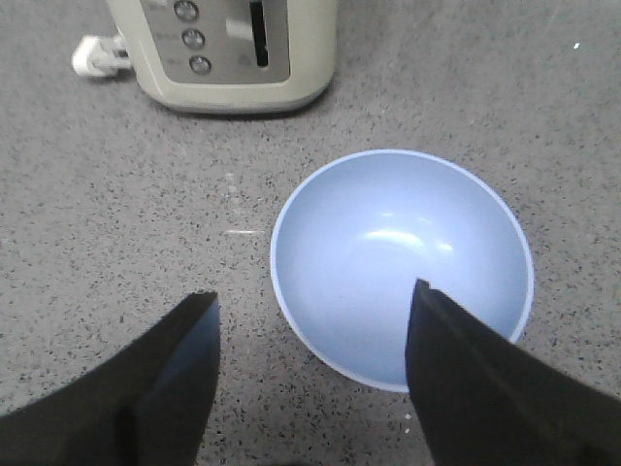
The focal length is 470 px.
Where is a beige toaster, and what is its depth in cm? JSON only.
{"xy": [228, 49], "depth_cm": 30.0}
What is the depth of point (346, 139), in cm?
35.6
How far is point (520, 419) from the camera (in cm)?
6.9
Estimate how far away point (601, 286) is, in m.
0.30
